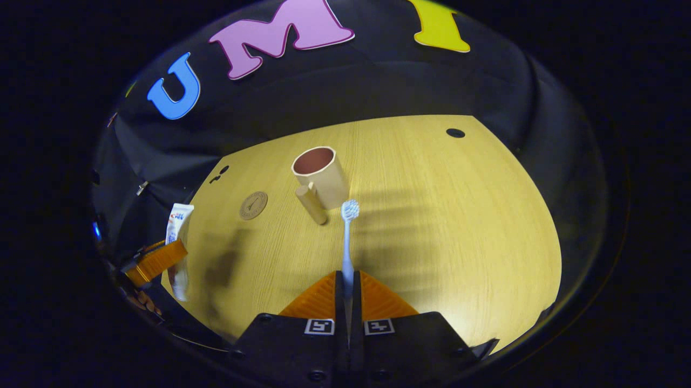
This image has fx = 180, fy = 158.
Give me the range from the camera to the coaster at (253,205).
0.398 m
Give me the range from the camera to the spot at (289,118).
0.500 m
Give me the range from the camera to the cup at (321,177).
0.264 m
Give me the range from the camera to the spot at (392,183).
0.329 m
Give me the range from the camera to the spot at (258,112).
0.454 m
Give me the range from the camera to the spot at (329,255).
0.266 m
